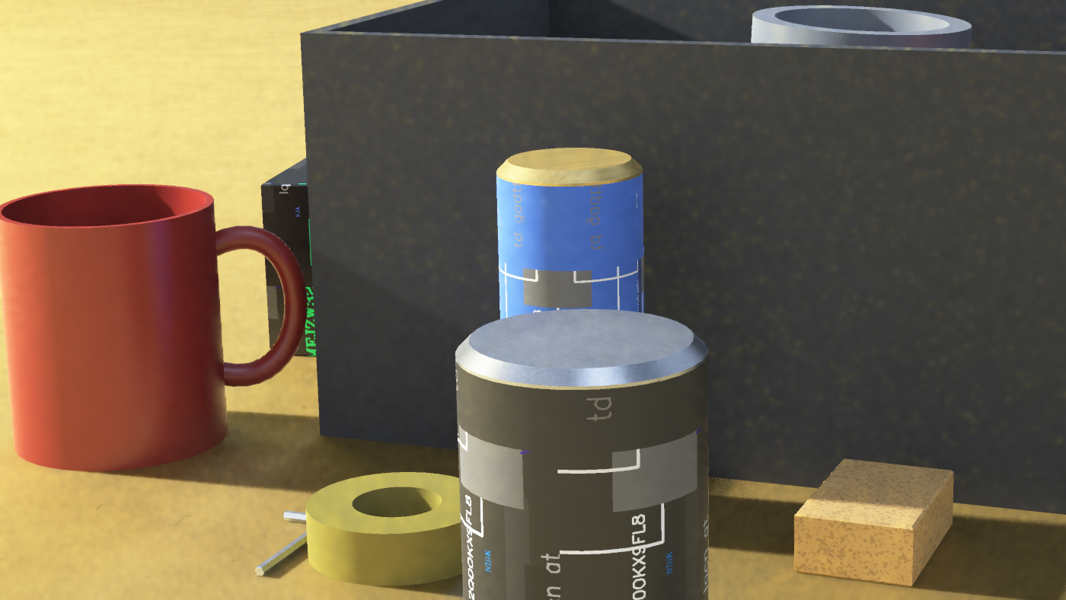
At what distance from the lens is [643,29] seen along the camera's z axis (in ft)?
3.483

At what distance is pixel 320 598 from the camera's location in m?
0.717

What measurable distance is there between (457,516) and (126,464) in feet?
0.593

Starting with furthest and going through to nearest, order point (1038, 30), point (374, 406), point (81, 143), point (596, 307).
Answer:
point (81, 143), point (1038, 30), point (374, 406), point (596, 307)

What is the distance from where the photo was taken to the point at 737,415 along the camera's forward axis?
0.819 meters

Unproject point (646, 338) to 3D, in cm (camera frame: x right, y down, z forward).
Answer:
(3.3, 1.1, 61.5)

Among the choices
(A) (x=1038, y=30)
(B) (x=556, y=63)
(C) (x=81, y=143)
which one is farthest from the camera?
(C) (x=81, y=143)

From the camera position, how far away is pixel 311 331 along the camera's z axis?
100.8 centimetres

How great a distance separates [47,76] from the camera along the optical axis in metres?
1.970

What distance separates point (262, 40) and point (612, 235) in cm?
149.8

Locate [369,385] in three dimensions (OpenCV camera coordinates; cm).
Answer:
(-6.8, 3.6, 87.8)

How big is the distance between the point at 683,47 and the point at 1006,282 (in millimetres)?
148

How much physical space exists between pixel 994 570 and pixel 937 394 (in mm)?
83

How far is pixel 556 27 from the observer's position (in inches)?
42.47

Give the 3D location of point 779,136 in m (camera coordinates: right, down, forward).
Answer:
(0.092, -0.061, 0.786)

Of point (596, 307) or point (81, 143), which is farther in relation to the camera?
point (81, 143)

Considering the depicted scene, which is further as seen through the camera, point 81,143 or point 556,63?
point 81,143

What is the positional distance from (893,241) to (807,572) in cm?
13.2

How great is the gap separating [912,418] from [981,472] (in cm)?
3.2

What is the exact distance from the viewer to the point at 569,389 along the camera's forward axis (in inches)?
22.99

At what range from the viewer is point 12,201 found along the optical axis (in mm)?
883

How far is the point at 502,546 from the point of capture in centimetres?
60.4
